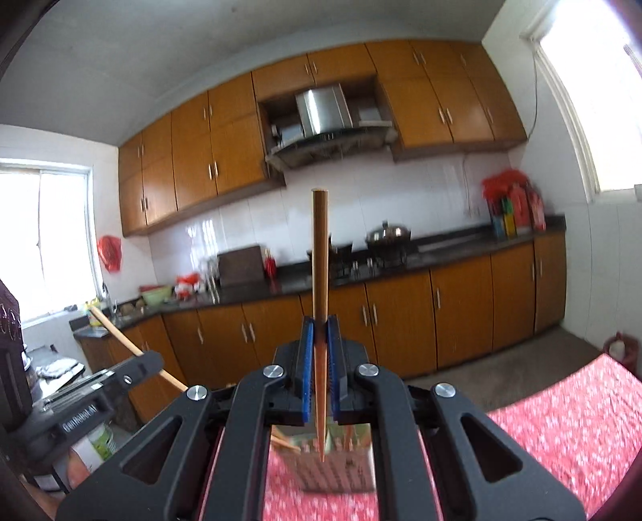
(1) What distance separates pixel (267,127) from the camera?
Options: 4.1 meters | 6.5 meters | 1.7 meters | 2.6 meters
Solution: 1.7 meters
(2) Which of pixel (165,183) and the holder seen at (333,467) is the camera farther from?
Options: the holder seen at (333,467) | pixel (165,183)
Solution: pixel (165,183)
(3) how far away is pixel (216,358) from the camera in this shot
Options: 0.4 meters | 0.6 meters | 1.0 meters | 1.6 meters
Solution: 1.6 meters
(4) Compute the depth of pixel (462,157) in camera coordinates.
Options: 3.6 meters | 0.8 meters | 1.7 meters | 0.4 meters
Solution: 1.7 meters
(5) Taking depth into account, what's the distance between the holder seen at (333,467) and pixel (462,157)?
Options: 2.2 meters | 0.7 meters | 0.4 meters | 1.2 meters
Solution: 2.2 meters
(6) Distance of pixel (185,148) relative to pixel (267,127)?
Options: 1.6 meters | 1.0 meters | 0.7 meters
Solution: 0.7 meters
(7) Pixel (276,66) vs pixel (462,422), which is nearer the lens?
Options: pixel (276,66) | pixel (462,422)
Solution: pixel (462,422)
